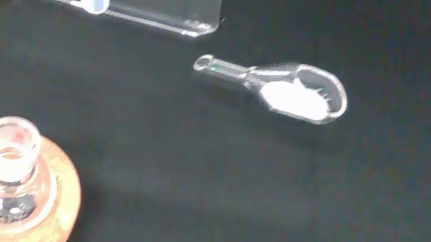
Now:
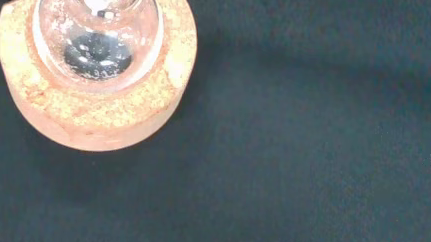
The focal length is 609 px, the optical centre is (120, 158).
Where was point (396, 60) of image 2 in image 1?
[223, 207]
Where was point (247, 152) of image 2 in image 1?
out of view
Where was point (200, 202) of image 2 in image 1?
out of view
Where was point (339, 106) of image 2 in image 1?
[183, 240]
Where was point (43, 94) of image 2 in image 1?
out of view
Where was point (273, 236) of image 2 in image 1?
out of view
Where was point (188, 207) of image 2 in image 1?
out of view
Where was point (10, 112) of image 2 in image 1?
out of view
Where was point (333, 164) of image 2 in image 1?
out of view
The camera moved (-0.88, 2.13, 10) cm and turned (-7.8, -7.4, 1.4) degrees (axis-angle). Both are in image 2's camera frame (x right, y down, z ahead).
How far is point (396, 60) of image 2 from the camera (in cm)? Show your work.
Match in image 1: (223, 207)
Lens distortion: small
Without the rotation = (223, 207) rotated by (7.8, 7.4, -1.4) degrees = (306, 120)
Shift in x = 306 − 396 = -90 px
Pixels from centre = 306 − 120 = 186 px
Depth = (focal length × move right − pixels from centre × move ahead) / shift = (609 × (-0.88) − 186 × 10) / (-90) = (-535.92 − 1860) / (-90) = -2395.92 / (-90) = 26.6 cm
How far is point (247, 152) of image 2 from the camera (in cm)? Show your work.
Match in image 1: out of view, so can't triangulate
Estimated depth ≈ 25.9 cm
